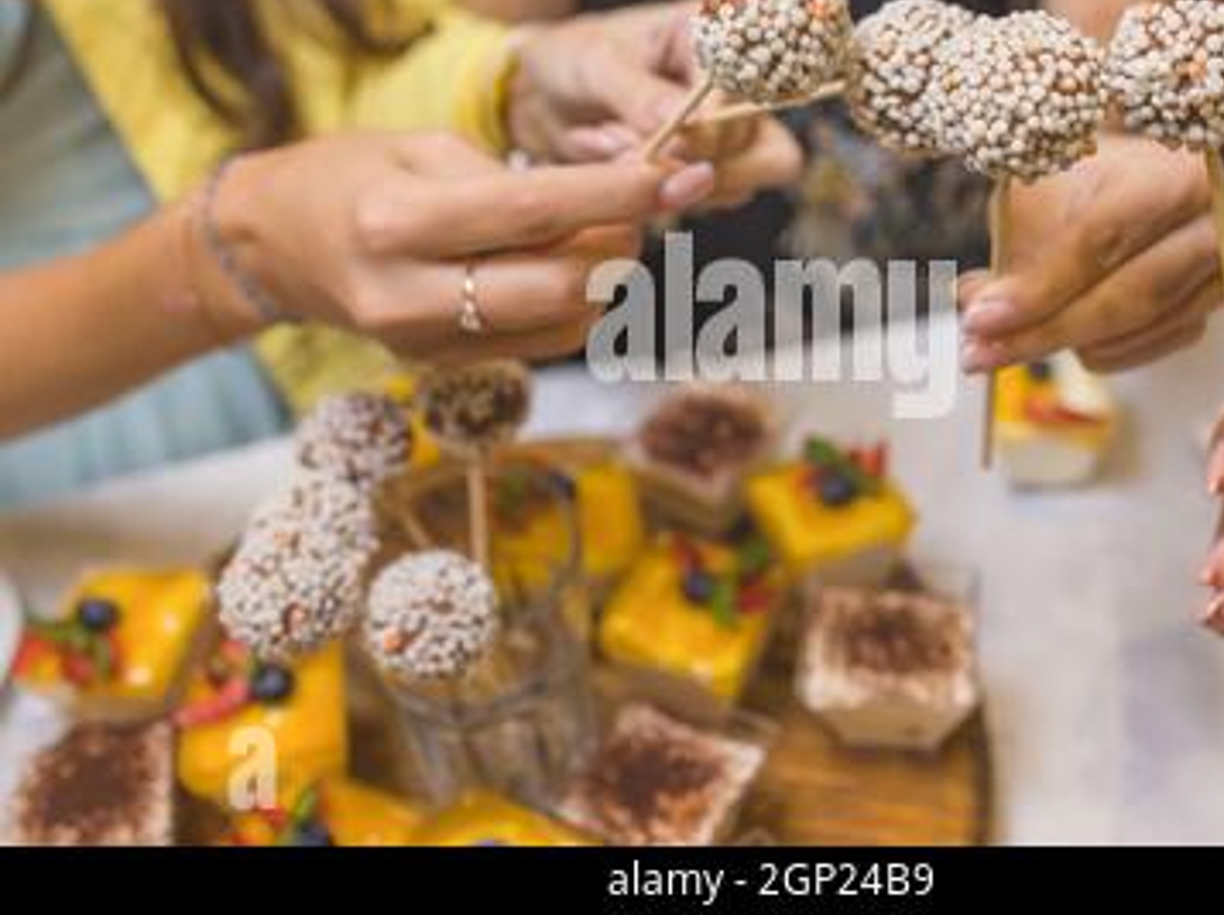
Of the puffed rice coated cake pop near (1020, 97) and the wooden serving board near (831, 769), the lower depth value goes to the puffed rice coated cake pop.
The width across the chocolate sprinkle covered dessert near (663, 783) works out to 2 in.
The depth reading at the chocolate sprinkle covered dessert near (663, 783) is 25 in.
